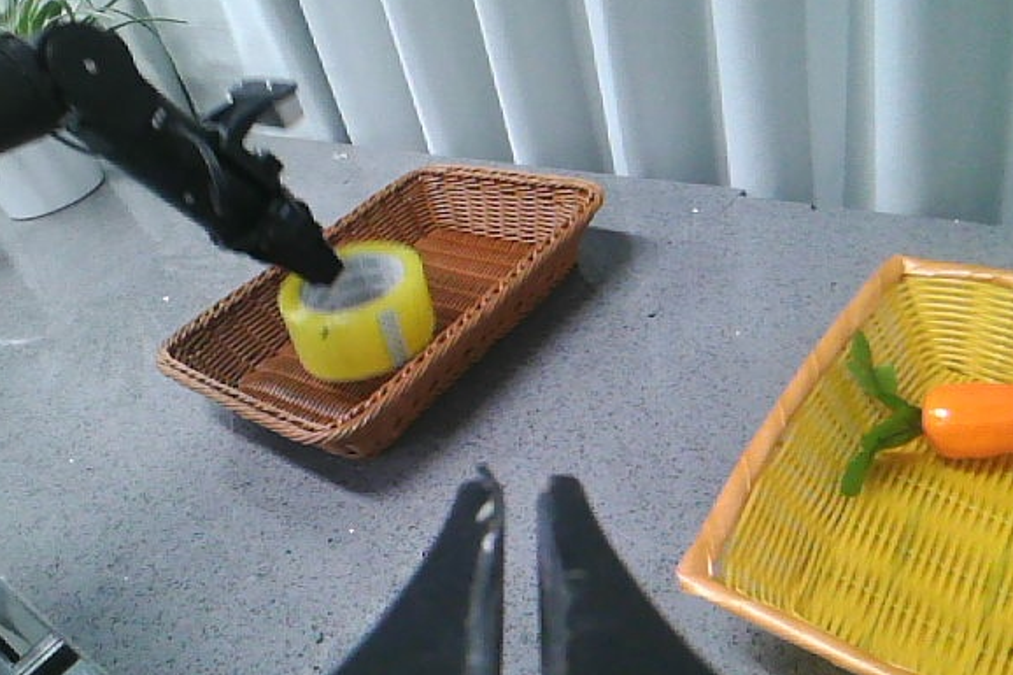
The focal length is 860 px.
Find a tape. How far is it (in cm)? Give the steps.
Pixel: (356, 328)
Edge pixels: (290, 334), (426, 289)
Span in the image = sqrt((426 - 290)^2 + (334 - 289)^2) = 143 px
Physical span ≈ 10.7 cm
Distance from the camera = focal length * physical span / span in the image = 860 * 10.7 / 143 = 64.3 cm
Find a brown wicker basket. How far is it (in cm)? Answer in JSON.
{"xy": [493, 232], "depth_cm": 81.0}
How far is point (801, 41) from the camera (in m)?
0.720
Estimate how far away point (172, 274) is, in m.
0.947
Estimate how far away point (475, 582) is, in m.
0.084
